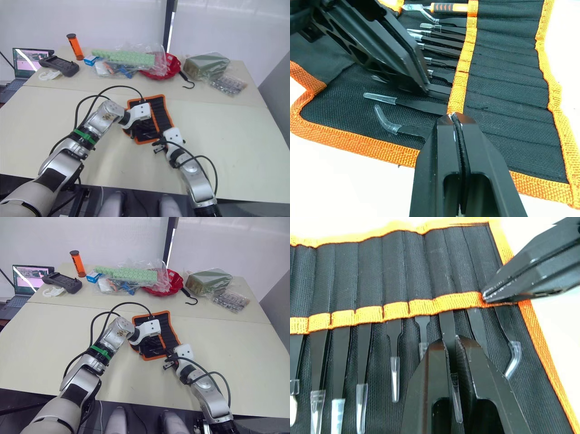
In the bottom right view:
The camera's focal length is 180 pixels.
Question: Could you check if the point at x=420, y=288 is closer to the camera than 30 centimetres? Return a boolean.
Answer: True

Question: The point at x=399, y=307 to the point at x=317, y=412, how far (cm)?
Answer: Straight line: 7.3 centimetres.

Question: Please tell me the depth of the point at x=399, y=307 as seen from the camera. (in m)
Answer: Somewhere near 0.111 metres.

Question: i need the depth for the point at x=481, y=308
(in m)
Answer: The camera is 0.110 metres from the point at x=481, y=308.

